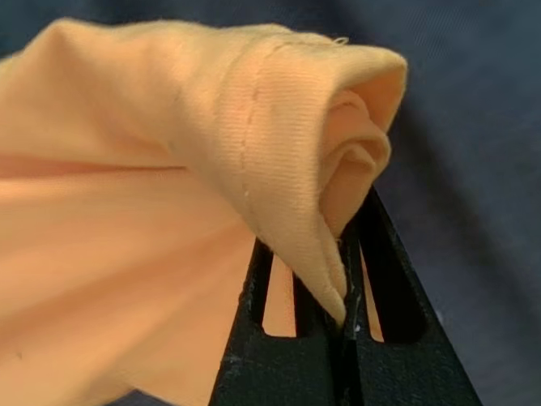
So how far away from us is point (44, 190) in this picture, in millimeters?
about 151 mm

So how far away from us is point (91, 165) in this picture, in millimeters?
about 146 mm

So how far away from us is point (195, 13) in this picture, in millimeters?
about 176 mm

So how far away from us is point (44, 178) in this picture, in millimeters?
about 151 mm

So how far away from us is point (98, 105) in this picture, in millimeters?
about 130 mm

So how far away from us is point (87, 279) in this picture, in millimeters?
about 161 mm

